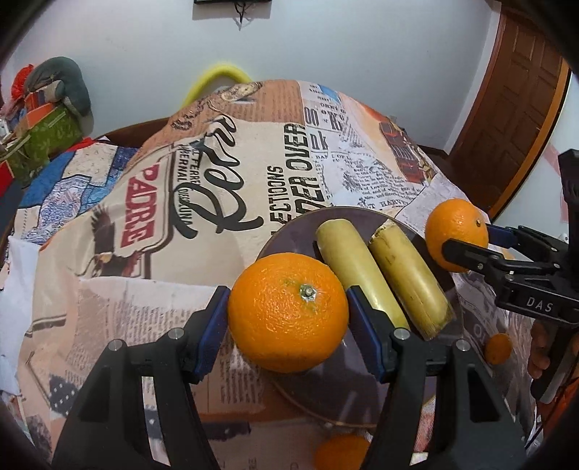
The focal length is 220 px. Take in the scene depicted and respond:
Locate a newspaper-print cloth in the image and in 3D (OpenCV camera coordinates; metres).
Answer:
(181,217), at (-0.105, -0.015, 0.196)

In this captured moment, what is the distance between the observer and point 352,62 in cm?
106.4

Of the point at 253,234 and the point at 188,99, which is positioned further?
the point at 188,99

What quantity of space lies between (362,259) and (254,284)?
92 millimetres

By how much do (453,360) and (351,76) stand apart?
5.127 ft

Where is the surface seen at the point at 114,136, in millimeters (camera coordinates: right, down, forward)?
(-621, -344, 550)

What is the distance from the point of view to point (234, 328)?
3.64 inches

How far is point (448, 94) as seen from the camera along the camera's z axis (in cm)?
127.9

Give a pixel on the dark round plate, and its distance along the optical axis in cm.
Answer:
(290, 224), 19.0 cm

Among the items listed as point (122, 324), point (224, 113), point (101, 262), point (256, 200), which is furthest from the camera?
point (224, 113)

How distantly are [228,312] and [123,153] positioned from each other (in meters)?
0.77

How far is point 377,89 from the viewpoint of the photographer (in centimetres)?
124.7

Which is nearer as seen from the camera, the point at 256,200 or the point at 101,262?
the point at 101,262

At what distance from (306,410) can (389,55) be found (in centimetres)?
172.4

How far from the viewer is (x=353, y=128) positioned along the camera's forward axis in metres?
0.43

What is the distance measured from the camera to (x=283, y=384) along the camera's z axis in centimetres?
11.4

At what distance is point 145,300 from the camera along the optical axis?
13.2cm

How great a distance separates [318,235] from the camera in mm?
178

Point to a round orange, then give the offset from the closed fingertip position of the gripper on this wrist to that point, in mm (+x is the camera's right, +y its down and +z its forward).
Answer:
[288,313], offset (-1, -2, -43)

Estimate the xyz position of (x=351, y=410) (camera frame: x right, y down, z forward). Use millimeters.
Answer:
(40, 116, 107)
